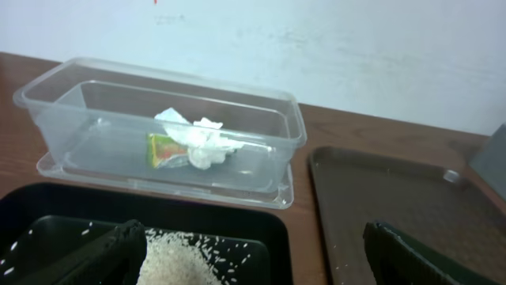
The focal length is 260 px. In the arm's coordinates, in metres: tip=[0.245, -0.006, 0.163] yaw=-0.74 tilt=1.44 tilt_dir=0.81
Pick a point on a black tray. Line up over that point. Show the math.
Black tray: pixel (51, 209)
Going straight down, the gripper lands: below the picture
Error right in the picture ≈ -0.186 m
Error up in the picture ≈ 0.123 m
Picture right, in the arm's axes = (cos(yaw), sin(yaw)) = (cos(-0.74), sin(-0.74)) = (0.738, -0.674)
Picture up, in the arm's axes = (-sin(yaw), cos(yaw)) = (0.674, 0.738)
Move = error right × picture right + error up × picture up = -0.186 × (0.738, -0.674) + 0.123 × (0.674, 0.738) = (-0.054, 0.216) m
Goal = tip + move = (0.245, -0.006) + (-0.054, 0.216) = (0.191, 0.210) m
Distance to move = √((-0.054)² + 0.216²) = 0.223 m
Lined up to begin with (within 0.02 m)? 0.223 ≥ 0.02, so no
